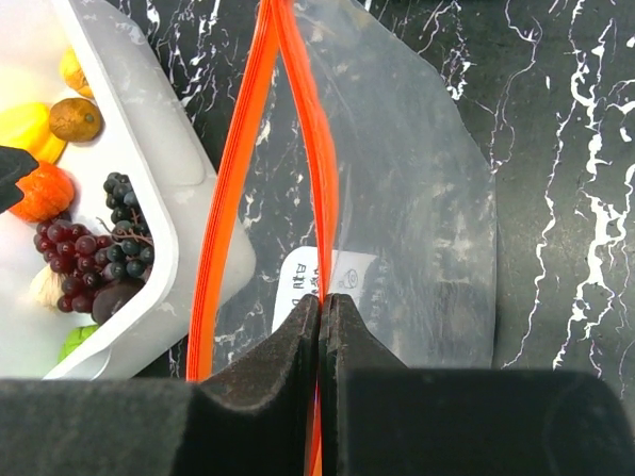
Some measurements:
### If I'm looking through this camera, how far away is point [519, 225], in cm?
34.3 centimetres

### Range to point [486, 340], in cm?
34.5 centimetres

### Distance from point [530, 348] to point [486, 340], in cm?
3.2 centimetres

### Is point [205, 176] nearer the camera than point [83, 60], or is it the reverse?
point [83, 60]

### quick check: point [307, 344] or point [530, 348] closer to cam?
point [307, 344]

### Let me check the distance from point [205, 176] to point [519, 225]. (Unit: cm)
28.6 centimetres

